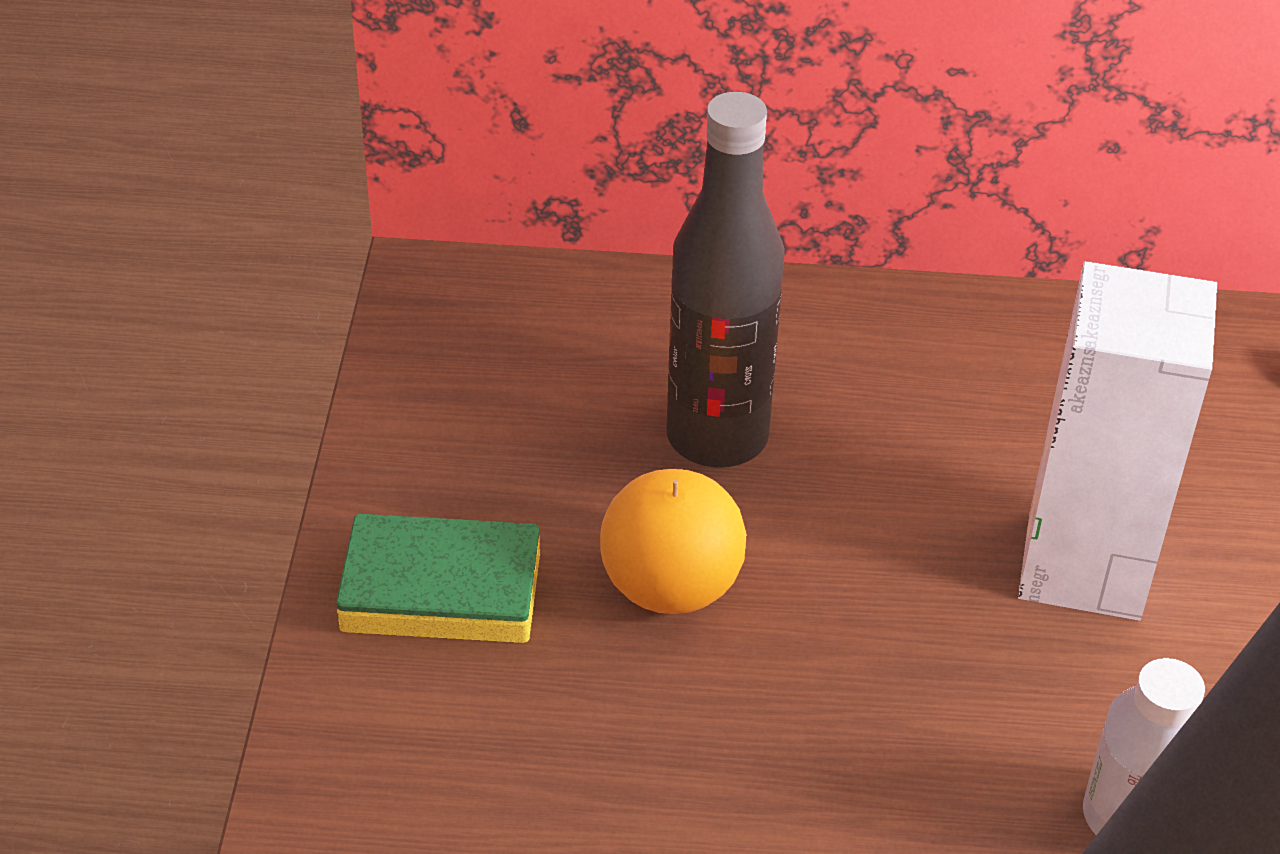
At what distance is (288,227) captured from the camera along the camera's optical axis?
8.220 ft

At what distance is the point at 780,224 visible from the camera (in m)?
1.405

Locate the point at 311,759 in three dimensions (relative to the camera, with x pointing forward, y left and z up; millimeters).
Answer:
(1090, 166, -168)

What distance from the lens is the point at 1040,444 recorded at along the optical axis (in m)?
1.256

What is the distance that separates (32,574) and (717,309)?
1183mm

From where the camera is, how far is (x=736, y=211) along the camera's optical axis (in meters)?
1.122

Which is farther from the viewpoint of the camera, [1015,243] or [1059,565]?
[1015,243]

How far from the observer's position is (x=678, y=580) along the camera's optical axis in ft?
3.662

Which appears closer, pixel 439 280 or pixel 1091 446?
pixel 1091 446

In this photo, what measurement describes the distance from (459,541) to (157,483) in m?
1.126

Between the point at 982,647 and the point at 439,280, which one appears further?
the point at 439,280

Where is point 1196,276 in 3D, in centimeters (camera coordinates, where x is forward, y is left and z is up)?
(141.0, -36.3, 9.8)

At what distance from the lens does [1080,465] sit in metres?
1.093

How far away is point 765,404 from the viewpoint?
48.08 inches

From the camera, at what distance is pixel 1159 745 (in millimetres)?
1006

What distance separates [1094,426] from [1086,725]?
159mm

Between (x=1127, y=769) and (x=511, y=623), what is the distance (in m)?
0.323
